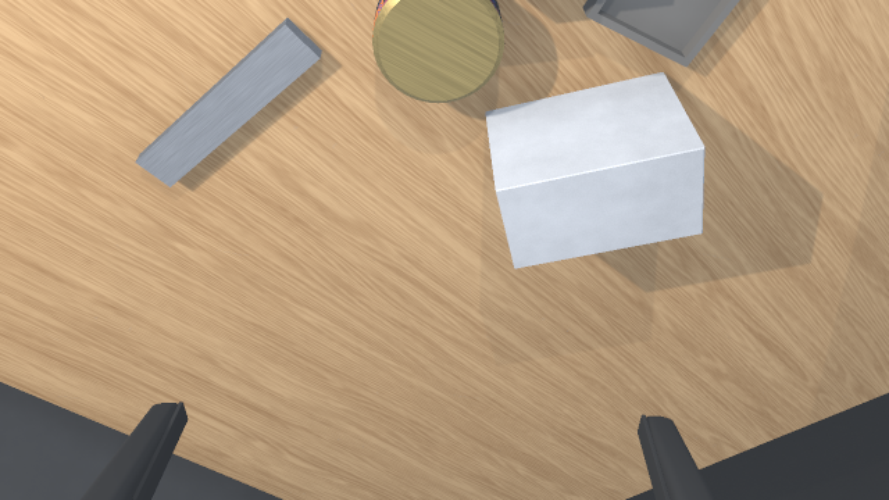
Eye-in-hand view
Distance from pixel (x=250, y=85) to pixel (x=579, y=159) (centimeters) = 23.3
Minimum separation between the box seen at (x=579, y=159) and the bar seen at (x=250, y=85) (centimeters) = 12.6
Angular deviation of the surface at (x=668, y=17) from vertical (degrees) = 90
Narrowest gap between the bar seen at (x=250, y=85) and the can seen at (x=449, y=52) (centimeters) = 4.0
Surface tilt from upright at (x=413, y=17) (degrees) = 90
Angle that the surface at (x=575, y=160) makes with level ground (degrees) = 90
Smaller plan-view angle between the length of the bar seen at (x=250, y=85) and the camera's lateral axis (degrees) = 39
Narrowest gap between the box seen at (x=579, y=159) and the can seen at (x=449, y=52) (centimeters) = 3.4
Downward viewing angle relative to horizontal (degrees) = 47
